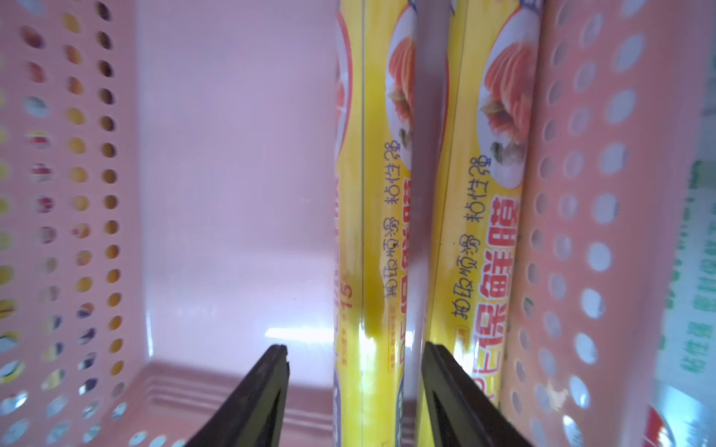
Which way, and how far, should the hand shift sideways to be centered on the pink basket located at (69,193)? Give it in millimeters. left 158 millimeters
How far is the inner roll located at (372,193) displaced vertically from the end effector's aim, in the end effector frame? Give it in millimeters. up 48 millimeters
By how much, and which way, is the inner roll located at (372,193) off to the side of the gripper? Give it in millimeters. right 7 millimeters
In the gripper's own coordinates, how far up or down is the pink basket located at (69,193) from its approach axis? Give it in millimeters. up 38 millimeters
